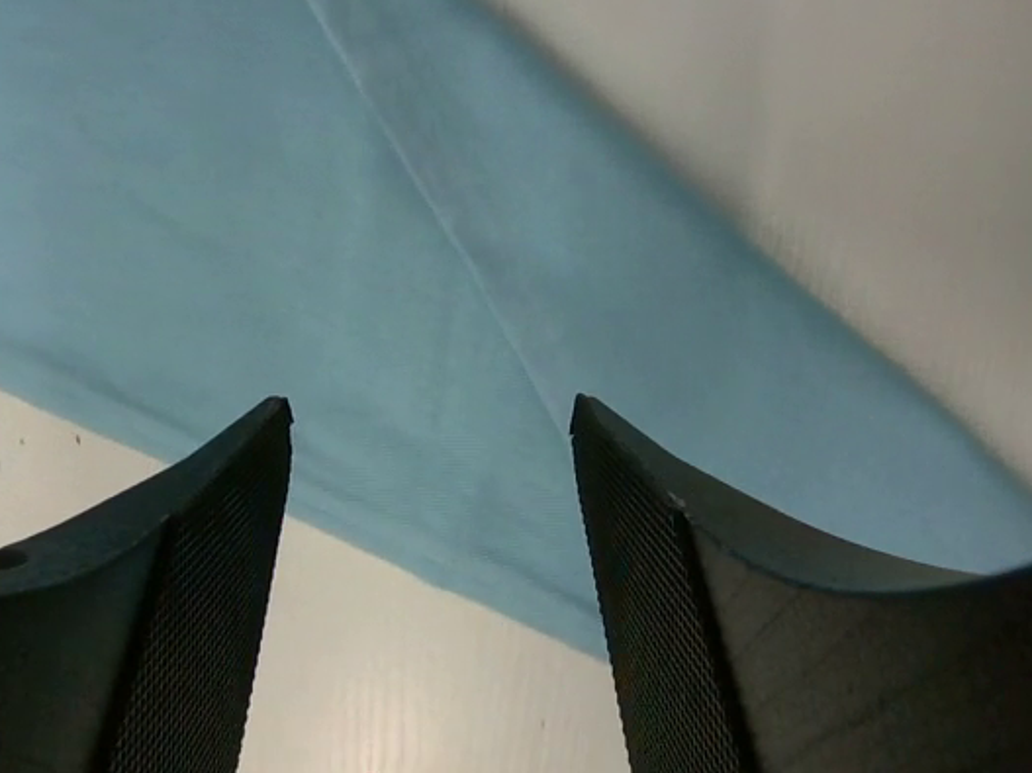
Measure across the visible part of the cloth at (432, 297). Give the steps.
Actual size ≈ 18.0 cm
Endpoints: (329, 530), (541, 55)
Size in the image = sqrt((541 - 329)^2 + (530 - 55)^2) = 520 px
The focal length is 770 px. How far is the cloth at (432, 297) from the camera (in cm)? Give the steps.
Depth = focal length * actual size / size in the image = 770 * 18.0 / 520 = 26.7 cm
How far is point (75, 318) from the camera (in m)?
0.300
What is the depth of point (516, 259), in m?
0.242
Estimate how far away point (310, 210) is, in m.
0.261
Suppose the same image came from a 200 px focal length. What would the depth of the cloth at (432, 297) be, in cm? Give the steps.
Depth = focal length * actual size / size in the image = 200 * 18.0 / 520 = 6.9 cm
